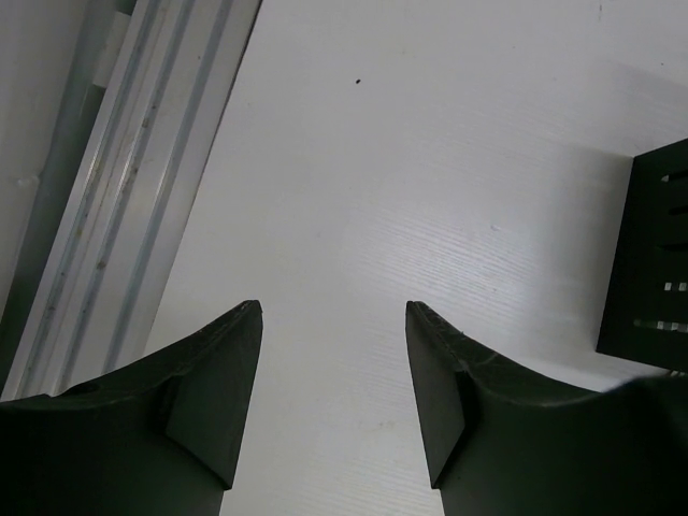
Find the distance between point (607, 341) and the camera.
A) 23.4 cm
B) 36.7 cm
B
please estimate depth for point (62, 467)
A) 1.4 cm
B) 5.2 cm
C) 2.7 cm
B
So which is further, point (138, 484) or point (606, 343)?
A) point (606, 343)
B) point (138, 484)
A
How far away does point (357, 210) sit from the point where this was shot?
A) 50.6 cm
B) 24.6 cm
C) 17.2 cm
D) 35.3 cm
D
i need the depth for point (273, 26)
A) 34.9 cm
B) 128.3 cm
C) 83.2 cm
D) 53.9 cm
A
